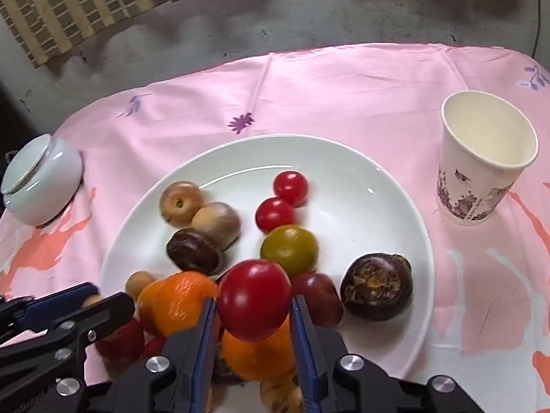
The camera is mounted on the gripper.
**Which way across the photo must the paper cup be dragged so that it reaches the white oval plate located at (358,211)? Answer right or left.**
left

**I'm curious, is the cherry tomato located at (288,184) wider than 1.3cm?**
yep

**So in this shot, is the cherry tomato located at (288,184) right or left of the white ceramic jar?**
right

